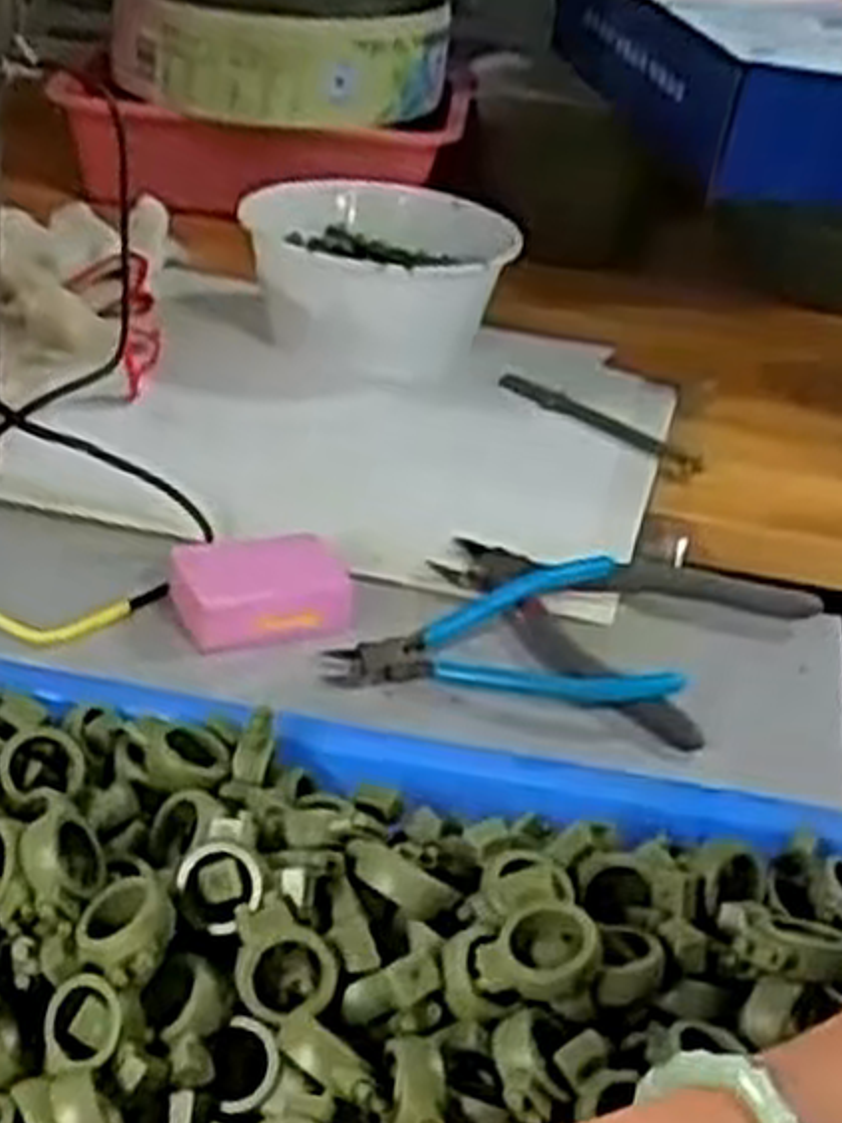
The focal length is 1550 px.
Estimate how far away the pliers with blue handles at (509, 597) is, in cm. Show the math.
Edge pixels: (328, 676), (680, 678)
Real size ~ 16.0 cm
Size in the image = sqrt((680 - 328)**2 + (678 - 676)**2) = 352 px
Depth = focal length * real size / size in the image = 1550 * 16.0 / 352 = 70.5 cm
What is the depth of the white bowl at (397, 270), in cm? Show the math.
Edge pixels: (251, 249), (522, 249)
Real size ~ 17.1 cm
Size in the image = 522 - 251 = 271 px
Depth = focal length * real size / size in the image = 1550 * 17.1 / 271 = 97.8 cm
